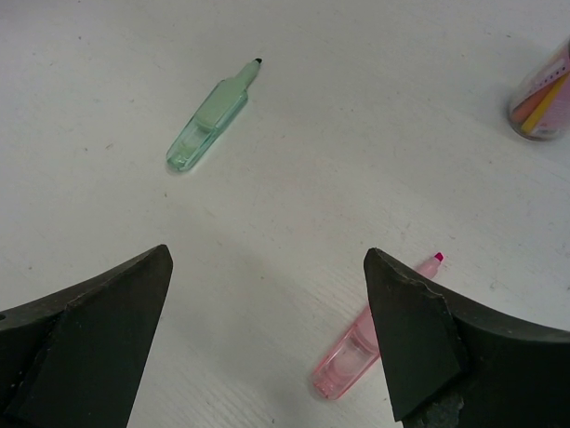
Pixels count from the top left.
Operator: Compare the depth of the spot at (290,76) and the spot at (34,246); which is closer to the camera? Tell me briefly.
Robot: The spot at (34,246) is nearer the lens.
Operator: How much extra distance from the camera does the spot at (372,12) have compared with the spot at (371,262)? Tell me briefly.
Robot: 0.182 meters farther.
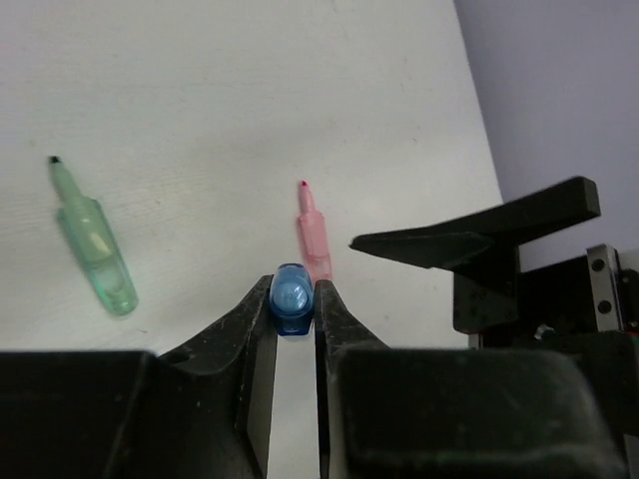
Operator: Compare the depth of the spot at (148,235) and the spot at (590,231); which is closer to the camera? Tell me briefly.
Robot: The spot at (148,235) is nearer the lens.
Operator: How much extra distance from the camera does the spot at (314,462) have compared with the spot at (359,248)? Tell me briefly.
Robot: 0.133 meters farther.
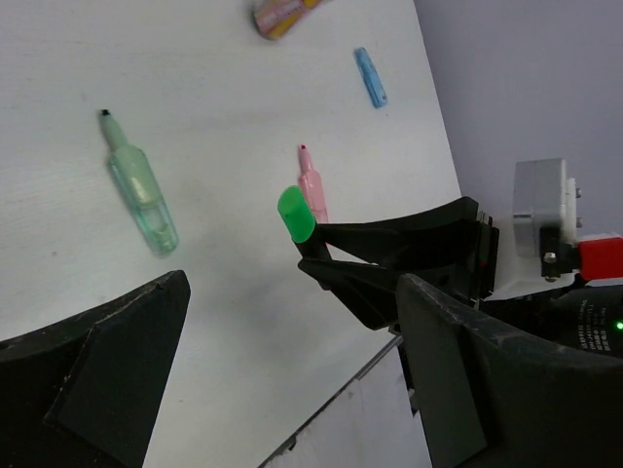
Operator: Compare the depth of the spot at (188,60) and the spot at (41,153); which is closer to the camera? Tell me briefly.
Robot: The spot at (41,153) is nearer the lens.
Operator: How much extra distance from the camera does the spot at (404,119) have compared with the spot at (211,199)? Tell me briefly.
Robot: 0.258 meters farther.
